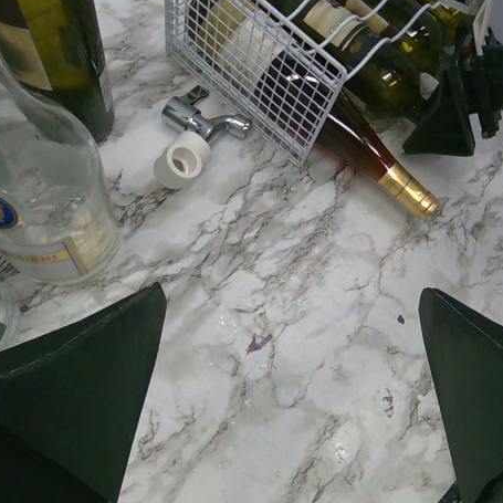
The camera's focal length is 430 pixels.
How much space is there between your fingertips and the green bottle at (385, 87)? [centimeters] Reply in plain English. About 38.4 centimeters.
what's the side-to-side gap from the fingers to the rack at (230, 50)
[centimeters] Reply in plain English. Something like 7.3 centimeters to the left.
How far to go forward till I'm level with the amber wine bottle at (40, 21)? [centimeters] Reply in plain English. 21.7 centimeters.
Q: how far are the fingertips from the white tape roll at (182, 159)? [centimeters] Reply in plain English. The fingertips are 28.8 centimeters from the white tape roll at (182, 159).
Estimate how much forward motion is left before the fingertips draw even with the rack at (230, 50). [centimeters] Reply in plain English. I'd say 34.2 centimeters.
For alignment with the amber wine bottle at (40, 21), is a left correction of the hand required? True or false? true
